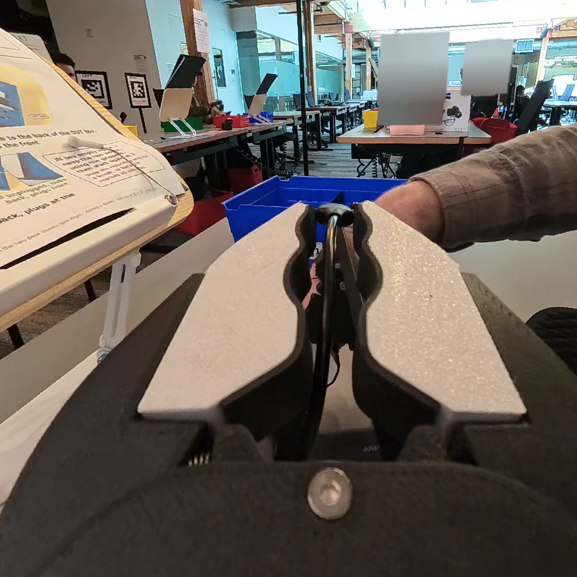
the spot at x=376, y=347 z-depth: 7.4 centimeters
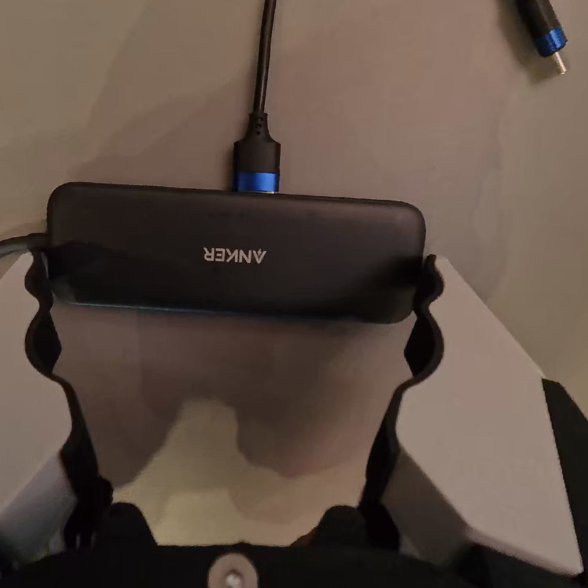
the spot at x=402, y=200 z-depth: 15.0 centimeters
